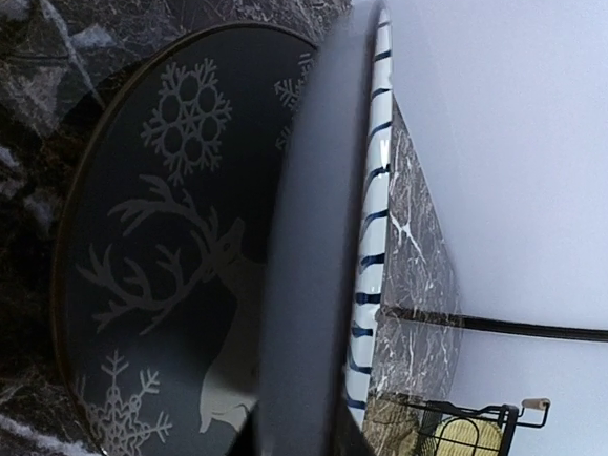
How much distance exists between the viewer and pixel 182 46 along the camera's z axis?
10.4cm

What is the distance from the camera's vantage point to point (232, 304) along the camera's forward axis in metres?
0.134

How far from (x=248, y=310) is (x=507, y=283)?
0.724 meters

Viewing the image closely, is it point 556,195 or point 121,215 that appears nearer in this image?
point 121,215

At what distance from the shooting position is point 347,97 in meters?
0.089

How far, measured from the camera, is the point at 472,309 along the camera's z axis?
0.923 m

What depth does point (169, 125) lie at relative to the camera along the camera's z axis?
0.344 ft

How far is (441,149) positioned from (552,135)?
13.6cm

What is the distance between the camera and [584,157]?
320 mm

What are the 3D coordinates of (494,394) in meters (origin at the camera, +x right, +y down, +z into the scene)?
(0.557, 0.486, 0.877)

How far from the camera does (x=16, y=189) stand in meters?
0.076

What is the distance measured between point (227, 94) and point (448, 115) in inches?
11.87

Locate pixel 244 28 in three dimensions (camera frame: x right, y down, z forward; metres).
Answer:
(-0.023, -0.078, 0.125)

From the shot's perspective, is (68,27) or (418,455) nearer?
(68,27)

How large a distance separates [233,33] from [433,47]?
0.234m

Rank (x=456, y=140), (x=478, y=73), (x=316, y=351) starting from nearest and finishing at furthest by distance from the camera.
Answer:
(x=316, y=351) < (x=478, y=73) < (x=456, y=140)

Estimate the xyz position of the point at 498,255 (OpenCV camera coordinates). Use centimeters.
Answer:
(35.7, 5.2, 59.6)

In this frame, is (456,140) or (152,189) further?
(456,140)

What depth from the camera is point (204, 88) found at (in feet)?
0.373

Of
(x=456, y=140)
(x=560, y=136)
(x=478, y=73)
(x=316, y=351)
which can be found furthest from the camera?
(x=456, y=140)

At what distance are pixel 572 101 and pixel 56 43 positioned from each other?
392mm

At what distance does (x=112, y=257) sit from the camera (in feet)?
0.306

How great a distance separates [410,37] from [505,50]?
0.289ft
